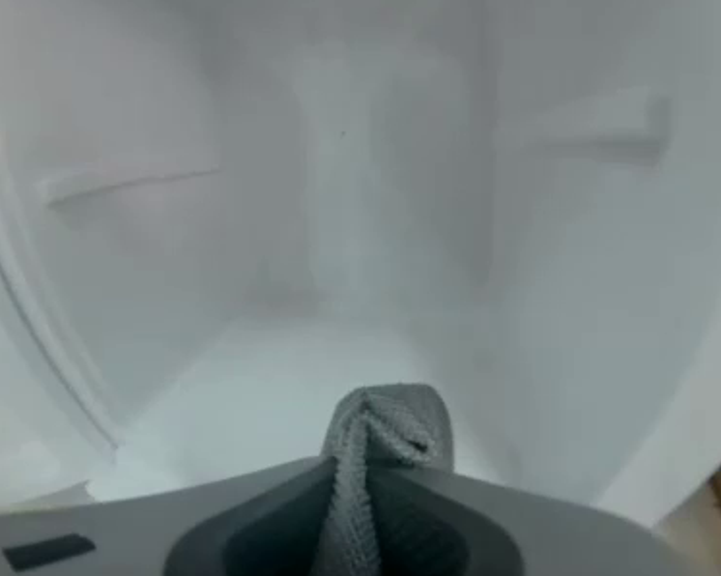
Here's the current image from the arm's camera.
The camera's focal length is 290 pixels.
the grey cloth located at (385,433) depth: 0.099 m.
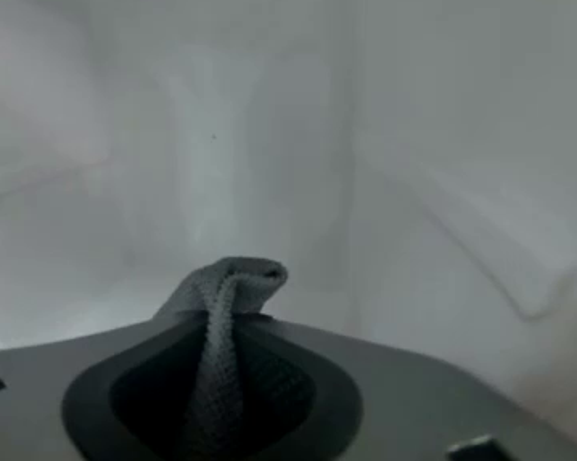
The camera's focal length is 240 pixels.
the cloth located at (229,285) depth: 0.107 m.
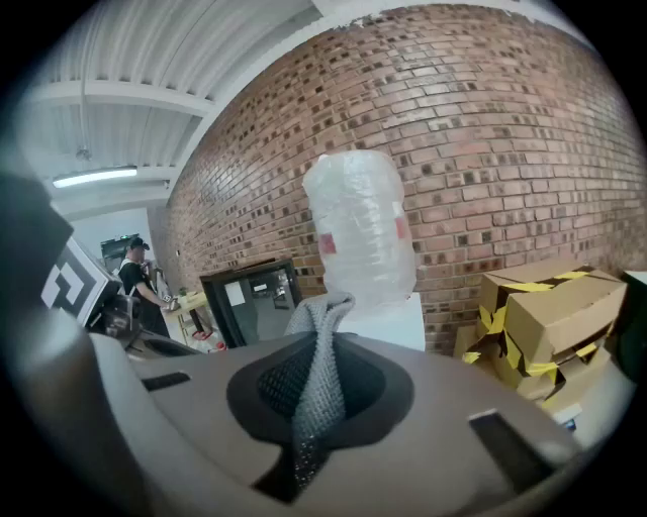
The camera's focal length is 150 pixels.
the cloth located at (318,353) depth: 0.088 m.
